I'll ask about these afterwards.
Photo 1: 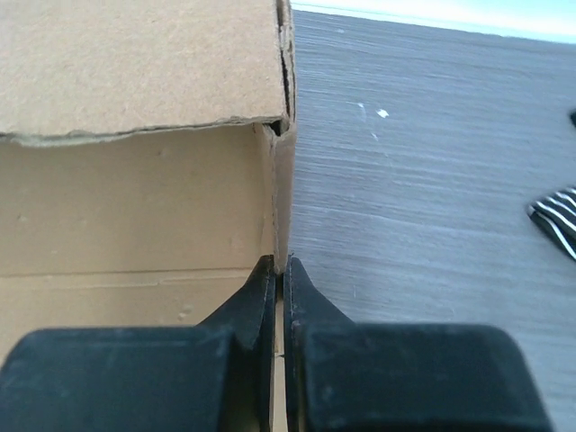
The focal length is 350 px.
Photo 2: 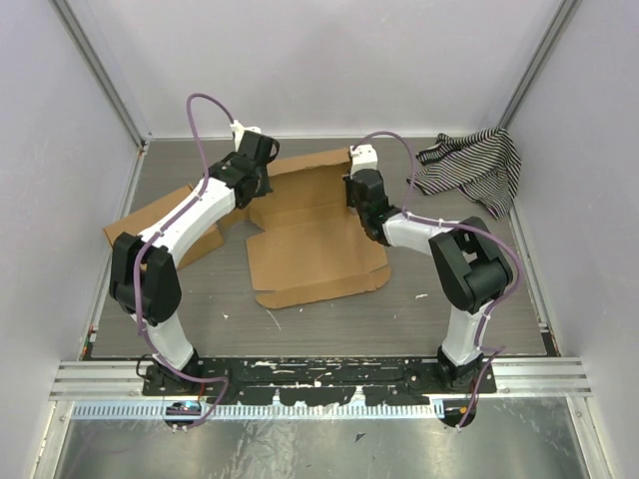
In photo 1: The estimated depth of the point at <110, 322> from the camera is 23 cm.
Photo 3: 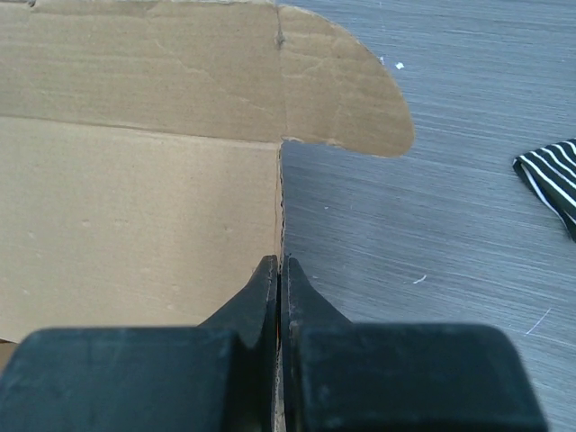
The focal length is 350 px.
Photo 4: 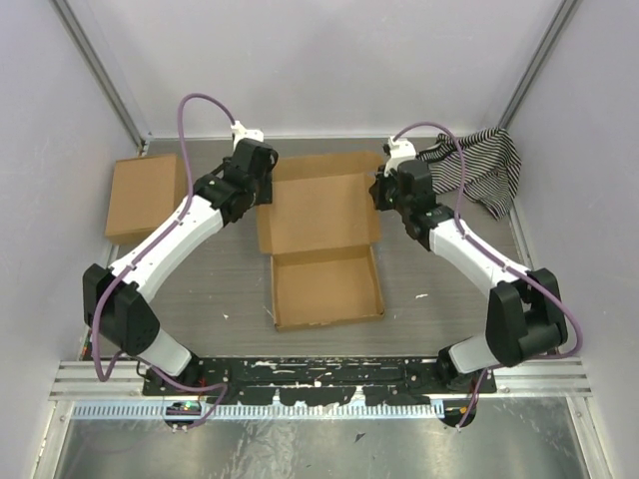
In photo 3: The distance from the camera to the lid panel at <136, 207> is 20 cm.
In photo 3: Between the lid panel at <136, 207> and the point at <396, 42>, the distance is 31 cm.
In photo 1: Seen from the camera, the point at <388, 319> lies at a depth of 24 cm.
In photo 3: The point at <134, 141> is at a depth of 18 cm.
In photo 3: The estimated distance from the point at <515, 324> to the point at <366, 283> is 12 cm.
